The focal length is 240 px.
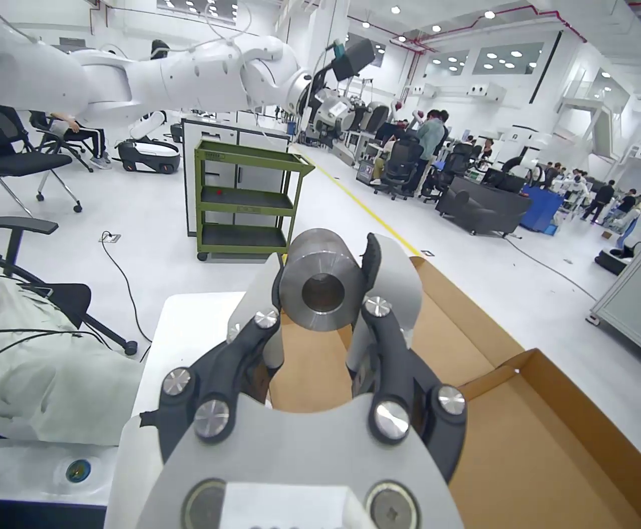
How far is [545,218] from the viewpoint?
354.7 cm

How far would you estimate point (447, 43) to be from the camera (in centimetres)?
505.4

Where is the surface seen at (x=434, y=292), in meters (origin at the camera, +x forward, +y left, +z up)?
(0.580, -0.303, -0.094)

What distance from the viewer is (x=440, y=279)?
1.929 feet

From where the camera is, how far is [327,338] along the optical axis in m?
0.577

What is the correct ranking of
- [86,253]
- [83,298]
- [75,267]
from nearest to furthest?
[83,298] → [75,267] → [86,253]

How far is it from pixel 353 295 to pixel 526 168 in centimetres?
381.5

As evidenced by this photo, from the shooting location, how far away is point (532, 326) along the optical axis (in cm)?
174.5

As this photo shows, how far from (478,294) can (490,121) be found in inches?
186.15

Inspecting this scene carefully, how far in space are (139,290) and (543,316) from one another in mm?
3045

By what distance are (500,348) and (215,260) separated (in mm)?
1697

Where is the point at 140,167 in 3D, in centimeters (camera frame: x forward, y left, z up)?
(299.0, 219.3, 110.7)

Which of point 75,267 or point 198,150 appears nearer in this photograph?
point 198,150

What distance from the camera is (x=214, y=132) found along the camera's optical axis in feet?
5.188

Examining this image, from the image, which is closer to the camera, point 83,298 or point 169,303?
point 169,303

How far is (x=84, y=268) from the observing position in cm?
144.6

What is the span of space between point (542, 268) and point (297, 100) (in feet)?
11.808

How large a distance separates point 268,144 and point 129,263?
123.5 centimetres

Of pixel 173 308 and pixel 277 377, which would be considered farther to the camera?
pixel 173 308

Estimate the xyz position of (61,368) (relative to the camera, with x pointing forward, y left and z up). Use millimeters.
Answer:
(439, 497, -229)

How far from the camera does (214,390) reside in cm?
6.3

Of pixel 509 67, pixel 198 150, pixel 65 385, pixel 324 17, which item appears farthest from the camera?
pixel 509 67

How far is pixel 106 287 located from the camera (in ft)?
4.462
